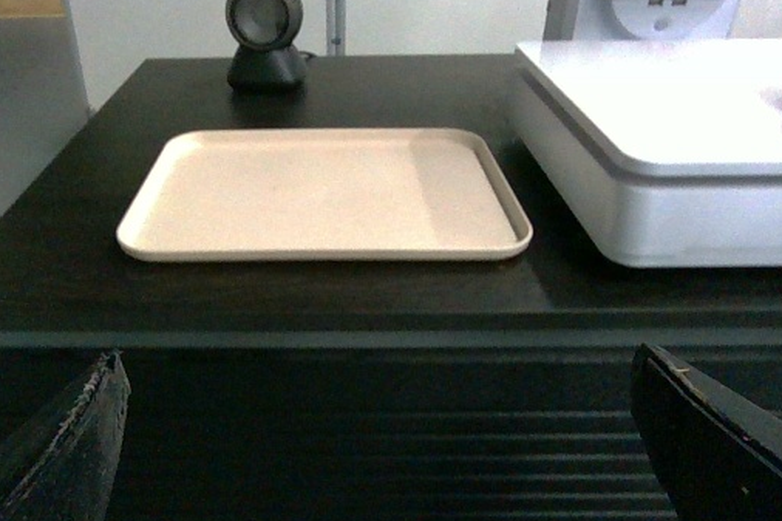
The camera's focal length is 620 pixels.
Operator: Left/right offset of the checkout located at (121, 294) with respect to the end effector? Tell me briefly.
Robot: Estimate: 14.1 cm to the left.
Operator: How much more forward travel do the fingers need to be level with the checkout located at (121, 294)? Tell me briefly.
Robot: Around 26.3 cm forward.
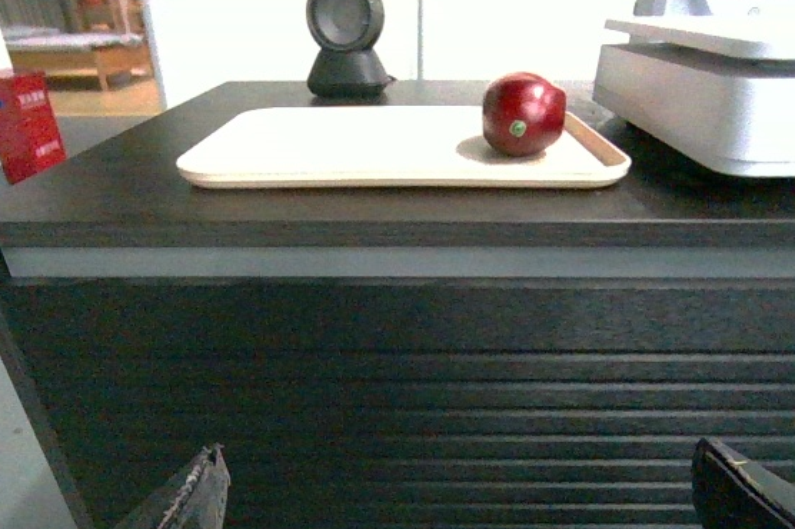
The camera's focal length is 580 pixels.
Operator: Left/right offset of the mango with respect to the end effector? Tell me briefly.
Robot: Estimate: 7.5 cm to the right.
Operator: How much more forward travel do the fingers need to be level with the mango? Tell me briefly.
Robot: Around 35.0 cm forward.
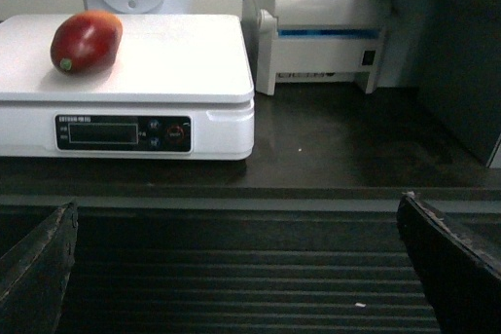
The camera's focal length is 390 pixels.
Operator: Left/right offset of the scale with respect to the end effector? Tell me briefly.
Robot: Estimate: 12.1 cm to the left.
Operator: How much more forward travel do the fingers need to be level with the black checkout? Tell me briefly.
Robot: Around 26.9 cm forward.
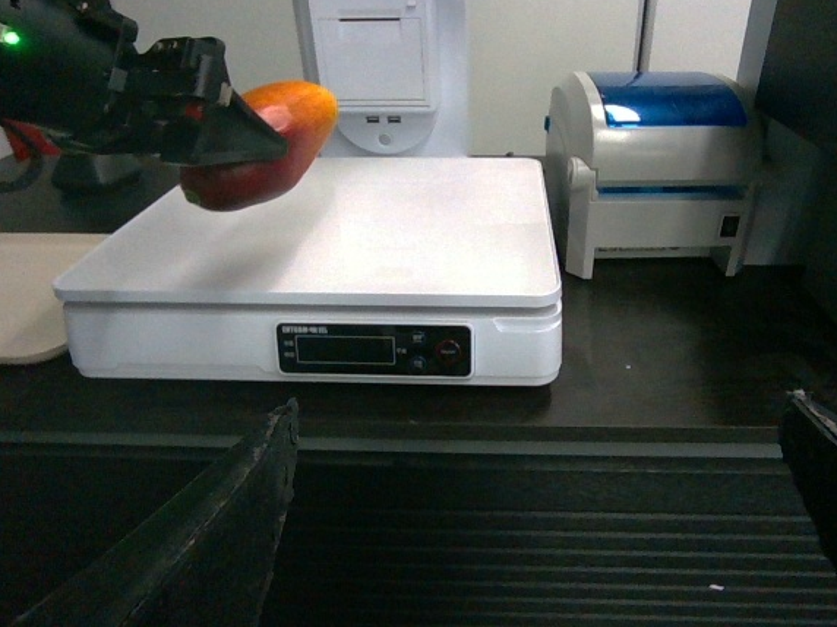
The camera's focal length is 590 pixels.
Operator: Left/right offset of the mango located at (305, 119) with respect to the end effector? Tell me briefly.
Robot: Estimate: 11.6 cm to the left.
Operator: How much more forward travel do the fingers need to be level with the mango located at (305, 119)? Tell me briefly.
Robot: Around 28.0 cm forward.
